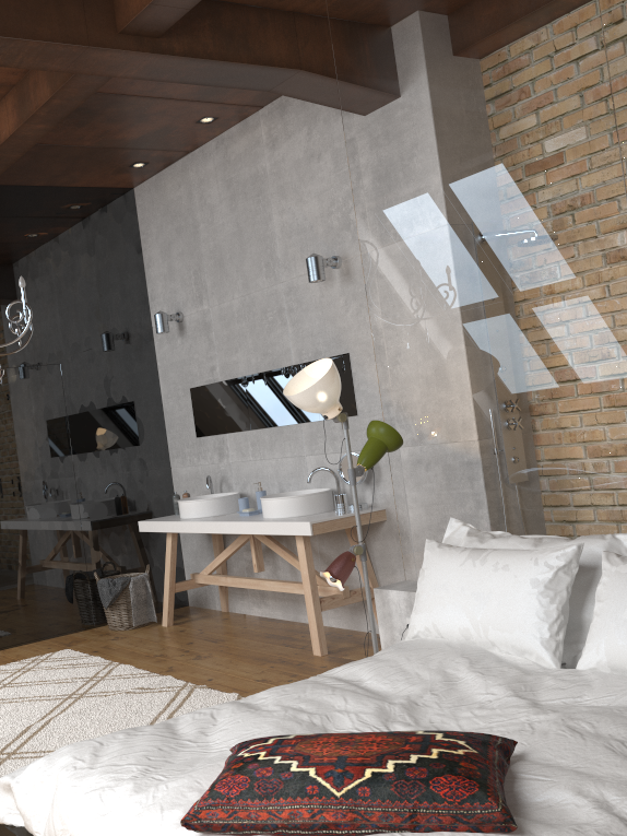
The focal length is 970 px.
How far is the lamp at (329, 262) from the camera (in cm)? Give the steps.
Edge pixels: (306, 264), (341, 264)
Actual size ~ 20.6 cm
Size in the image = 341 - 306 = 35 px
Depth = focal length * actual size / size in the image = 970 * 20.6 / 35 = 570.9 cm
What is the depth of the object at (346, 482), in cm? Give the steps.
Edge pixels: (364, 469), (345, 511)
Actual size ~ 27.0 cm
Size in the image = sqrt((364 - 345)**2 + (511 - 469)**2) = 46 px
Depth = focal length * actual size / size in the image = 970 * 27.0 / 46 = 569.3 cm
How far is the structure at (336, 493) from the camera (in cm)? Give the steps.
Edge pixels: (309, 473), (345, 510)
Actual size ~ 31.4 cm
Size in the image = sqrt((345 - 309)**2 + (510 - 473)**2) = 52 px
Depth = focal length * actual size / size in the image = 970 * 31.4 / 52 = 585.7 cm
